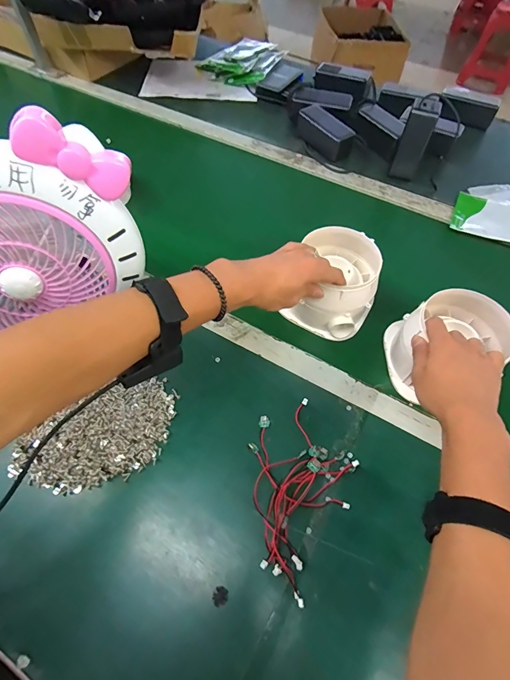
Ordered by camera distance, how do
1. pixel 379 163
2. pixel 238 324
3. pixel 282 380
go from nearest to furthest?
pixel 282 380 → pixel 238 324 → pixel 379 163

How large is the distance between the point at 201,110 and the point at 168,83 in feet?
0.476

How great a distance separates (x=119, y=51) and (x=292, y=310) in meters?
0.747

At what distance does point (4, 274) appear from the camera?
0.372m

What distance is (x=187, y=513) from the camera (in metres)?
0.390

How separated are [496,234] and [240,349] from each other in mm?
504

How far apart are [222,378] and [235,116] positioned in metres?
0.703

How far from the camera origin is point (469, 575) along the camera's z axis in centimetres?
23.1

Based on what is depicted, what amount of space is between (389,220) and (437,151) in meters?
0.146

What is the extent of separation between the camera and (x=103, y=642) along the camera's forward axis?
0.333m

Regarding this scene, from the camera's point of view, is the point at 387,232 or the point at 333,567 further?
the point at 387,232

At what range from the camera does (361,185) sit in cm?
70.2

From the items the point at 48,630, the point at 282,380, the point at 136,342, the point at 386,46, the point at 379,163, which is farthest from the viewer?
the point at 386,46

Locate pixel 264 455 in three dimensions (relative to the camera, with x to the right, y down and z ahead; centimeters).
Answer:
(1.1, 13.8, 41.8)

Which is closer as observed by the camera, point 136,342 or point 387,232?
point 136,342

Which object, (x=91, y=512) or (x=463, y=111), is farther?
(x=463, y=111)

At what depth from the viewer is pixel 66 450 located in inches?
15.96

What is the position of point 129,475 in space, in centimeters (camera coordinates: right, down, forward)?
(-14.5, 15.7, 40.8)

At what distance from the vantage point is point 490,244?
25.51 inches

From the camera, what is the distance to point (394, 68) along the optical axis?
1598mm

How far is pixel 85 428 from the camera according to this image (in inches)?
16.28

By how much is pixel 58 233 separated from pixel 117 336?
178 millimetres

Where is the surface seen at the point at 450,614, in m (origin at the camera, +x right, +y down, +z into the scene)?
(0.125, 0.175, 0.224)
